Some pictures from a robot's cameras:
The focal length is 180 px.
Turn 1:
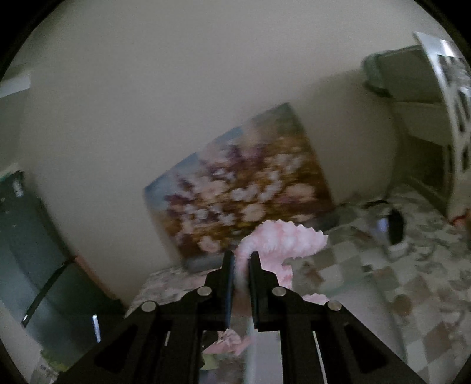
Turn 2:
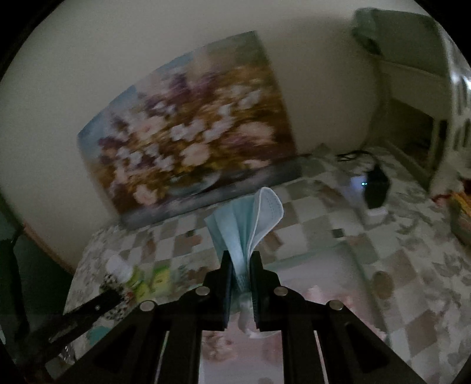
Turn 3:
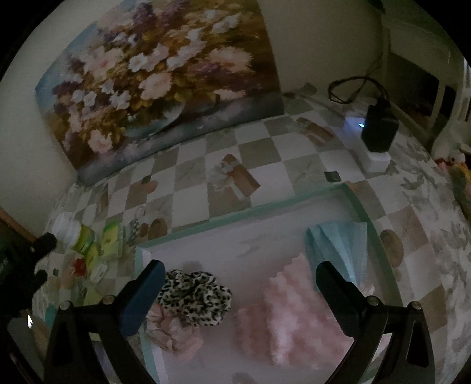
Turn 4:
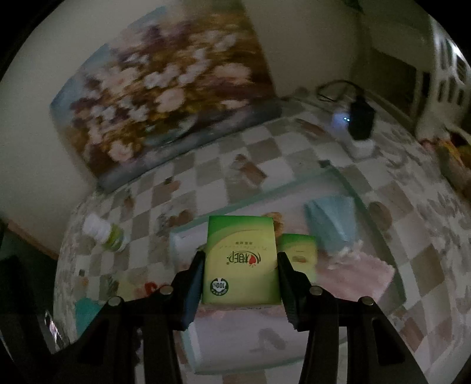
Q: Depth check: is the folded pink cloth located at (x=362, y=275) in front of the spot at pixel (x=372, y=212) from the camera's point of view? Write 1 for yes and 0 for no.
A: 1
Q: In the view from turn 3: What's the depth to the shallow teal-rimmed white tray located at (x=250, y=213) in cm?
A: 22.2 centimetres.
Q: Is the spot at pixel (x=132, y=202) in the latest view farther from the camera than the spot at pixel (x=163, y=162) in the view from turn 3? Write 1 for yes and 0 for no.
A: 1
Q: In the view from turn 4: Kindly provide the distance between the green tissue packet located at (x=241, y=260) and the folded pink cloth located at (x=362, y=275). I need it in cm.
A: 16.5 centimetres.
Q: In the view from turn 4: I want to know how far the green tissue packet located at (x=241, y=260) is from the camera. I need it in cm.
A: 10.6 centimetres.
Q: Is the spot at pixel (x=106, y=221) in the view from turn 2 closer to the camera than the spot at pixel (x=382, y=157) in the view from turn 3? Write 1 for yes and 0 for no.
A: 0
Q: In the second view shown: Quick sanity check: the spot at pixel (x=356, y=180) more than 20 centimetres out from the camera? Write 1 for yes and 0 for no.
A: 1
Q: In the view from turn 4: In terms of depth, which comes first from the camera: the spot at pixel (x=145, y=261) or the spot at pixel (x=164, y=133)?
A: The spot at pixel (x=145, y=261).
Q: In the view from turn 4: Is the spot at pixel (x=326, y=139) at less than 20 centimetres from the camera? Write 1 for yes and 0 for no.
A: 0
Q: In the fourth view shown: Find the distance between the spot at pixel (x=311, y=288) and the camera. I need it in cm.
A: 7.6 centimetres.
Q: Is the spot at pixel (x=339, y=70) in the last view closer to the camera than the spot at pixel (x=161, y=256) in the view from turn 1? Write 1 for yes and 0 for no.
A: 1
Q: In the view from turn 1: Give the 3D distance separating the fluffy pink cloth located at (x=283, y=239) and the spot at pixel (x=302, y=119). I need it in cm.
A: 45.4 centimetres.
